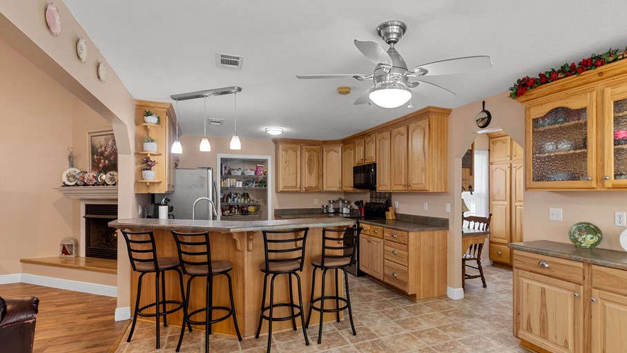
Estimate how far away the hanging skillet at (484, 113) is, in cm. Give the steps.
Opposite edges: (485, 101), (476, 125)
True size ≈ 28.9 cm
Size in the image = √((485 - 476)² + (125 - 101)²) = 26 px
Focal length ≈ 330 px
Depth = focal length · true size / size in the image = 330 · 28.9 / 26 = 366.8 cm
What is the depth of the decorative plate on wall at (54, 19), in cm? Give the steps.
Opposite edges: (50, 2), (56, 36)
True size ≈ 18.0 cm
Size in the image = √((56 - 50)² + (36 - 2)²) = 35 px
Depth = focal length · true size / size in the image = 330 · 18.0 / 35 = 169.7 cm
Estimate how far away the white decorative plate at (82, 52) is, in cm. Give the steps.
Opposite edges: (81, 36), (82, 63)
True size ≈ 16.9 cm
Size in the image = √((82 - 81)² + (63 - 36)²) = 27 px
Depth = focal length · true size / size in the image = 330 · 16.9 / 27 = 206.6 cm
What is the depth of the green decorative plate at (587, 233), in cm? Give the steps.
Opposite edges: (568, 235), (602, 235)
True size ≈ 28.0 cm
Size in the image = 602 - 568 = 34 px
Depth = focal length · true size / size in the image = 330 · 28.0 / 34 = 271.8 cm
